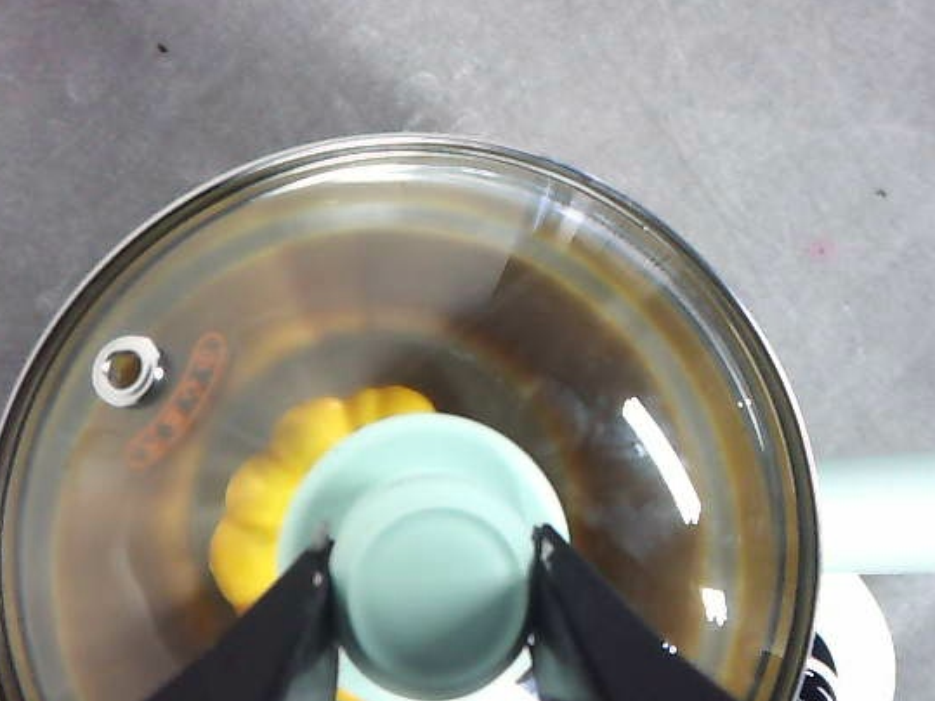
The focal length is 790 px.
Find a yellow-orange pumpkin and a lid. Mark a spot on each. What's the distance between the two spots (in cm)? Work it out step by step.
Yellow-orange pumpkin: pixel (257, 507), depth ≈ 15.5 cm
Lid: pixel (595, 334), depth ≈ 16.1 cm
Offset across the image ≈ 7.6 cm
Depth offset = 16.1 - 15.5 = 0.6 cm
Total distance = √(offset across the image² + depth offset²) = √(7.6² + 0.6²) = 7.6 cm
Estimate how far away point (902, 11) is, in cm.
33.6
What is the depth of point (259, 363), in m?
0.155
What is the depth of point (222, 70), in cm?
30.3
